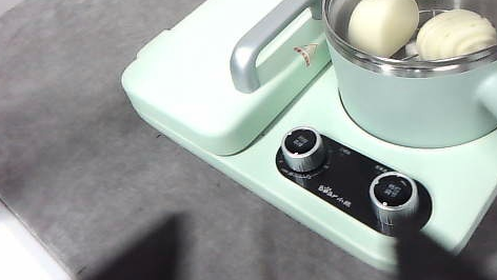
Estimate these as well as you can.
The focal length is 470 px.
How far to the left or right of where the gripper is pointing is the small steamer at pixel <434, 96> (cm)?

Right: 10.3 cm

Where in the image can you see a smooth bun?

<380, 22>

fingertips to the ridged bun, forward component along the gripper's axis only (cm)?

24.7 cm

